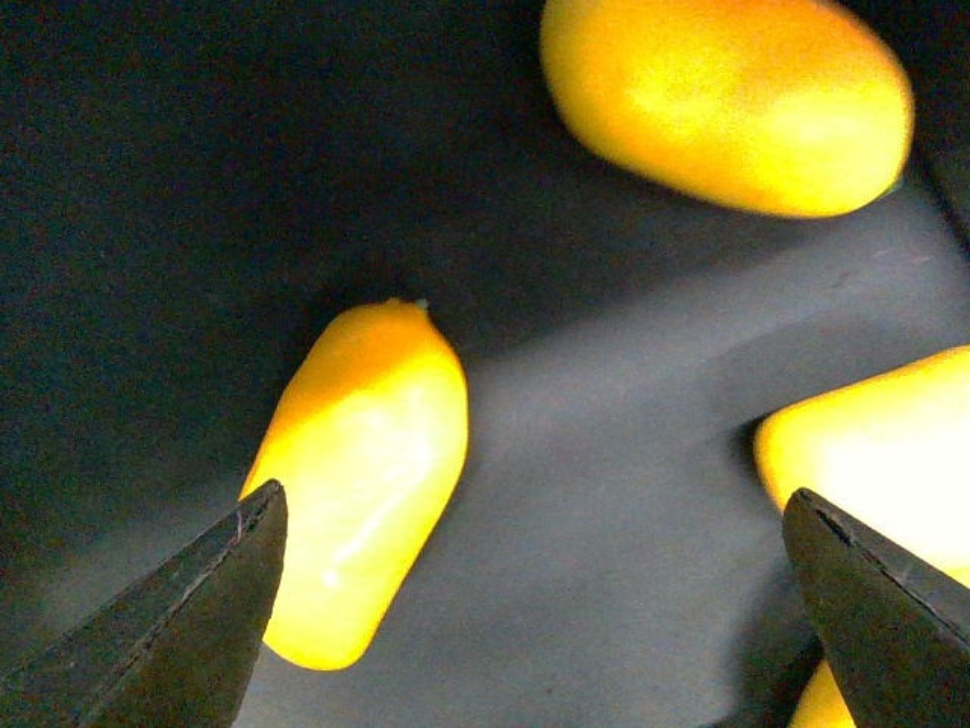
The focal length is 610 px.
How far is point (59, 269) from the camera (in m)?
0.21
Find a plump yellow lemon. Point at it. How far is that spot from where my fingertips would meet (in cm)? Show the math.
Where the fingertips would meet: at (532, 507), depth ≈ 10.0 cm
Plump yellow lemon: at (366, 443), depth ≈ 16.8 cm
Forward = object depth - fingertip depth = 16.8 - 10.0 = 6.8 cm
Right of the fingertips ≈ -4.1 cm
Down from the fingertips ≈ -0.2 cm
Straight-line distance = √(forward² + right² + down²) = √(6.8² + (-4.1)² + (-0.2)²) = 7.9 cm
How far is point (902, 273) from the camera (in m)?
0.21
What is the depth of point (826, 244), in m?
0.21
